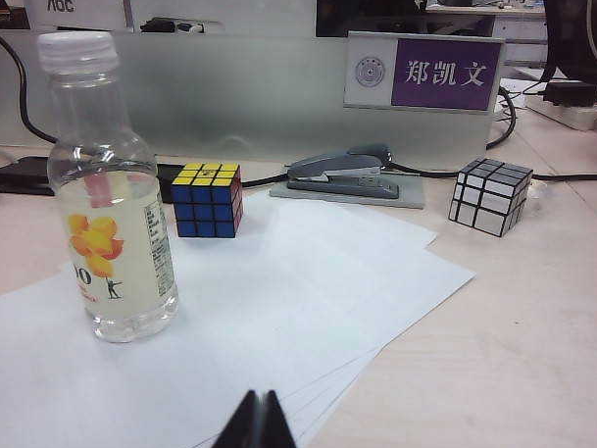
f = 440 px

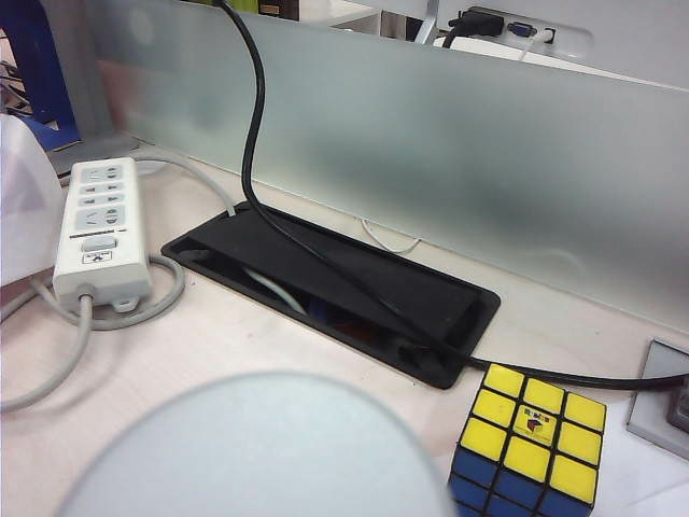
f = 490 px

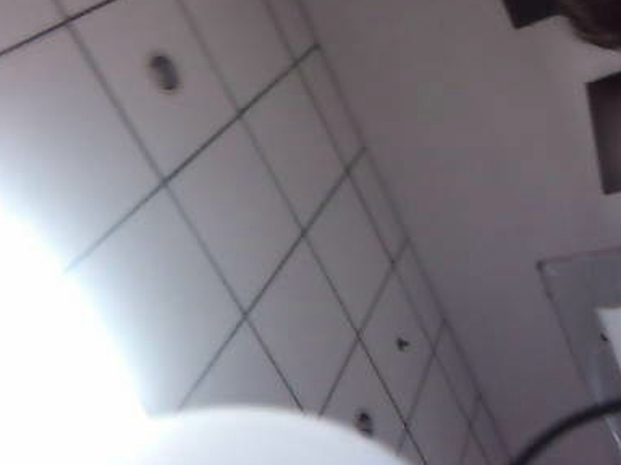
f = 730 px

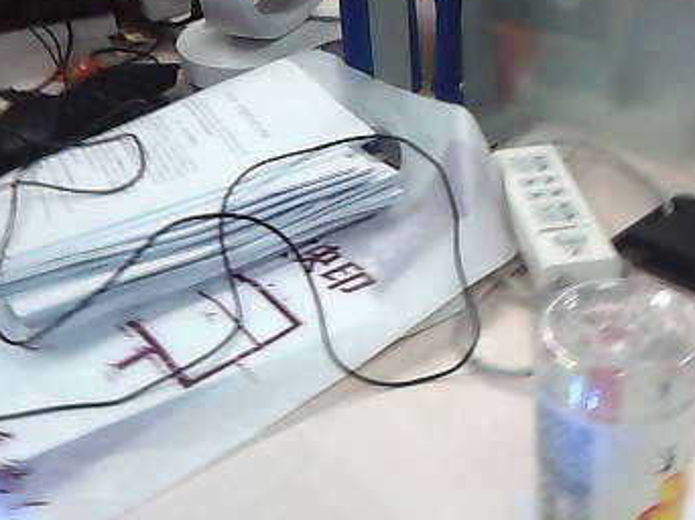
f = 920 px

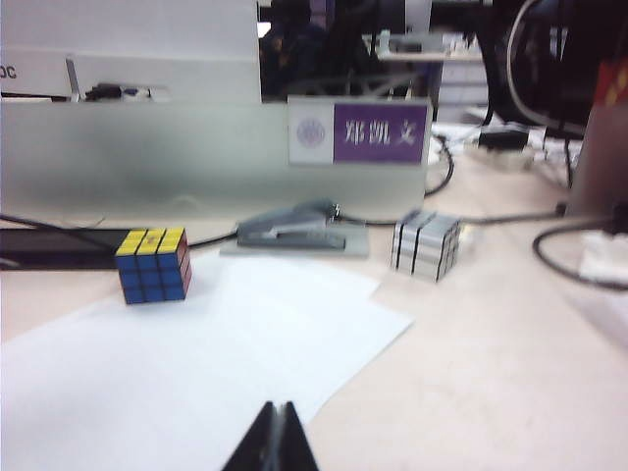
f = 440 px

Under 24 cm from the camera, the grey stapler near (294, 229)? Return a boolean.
False
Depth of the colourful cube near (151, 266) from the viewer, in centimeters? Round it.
About 43 cm
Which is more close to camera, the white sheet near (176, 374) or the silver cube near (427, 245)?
The white sheet
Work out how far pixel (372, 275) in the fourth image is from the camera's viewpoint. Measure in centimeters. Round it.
About 68 cm
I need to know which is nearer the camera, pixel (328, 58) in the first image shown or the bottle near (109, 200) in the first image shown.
The bottle near (109, 200) in the first image shown
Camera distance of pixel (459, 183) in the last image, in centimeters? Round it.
About 78 cm
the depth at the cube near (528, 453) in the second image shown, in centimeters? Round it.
About 21 cm
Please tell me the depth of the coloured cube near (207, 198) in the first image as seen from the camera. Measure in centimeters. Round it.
About 42 cm
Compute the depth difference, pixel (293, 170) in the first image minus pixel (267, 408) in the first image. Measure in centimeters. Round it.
About 26 cm
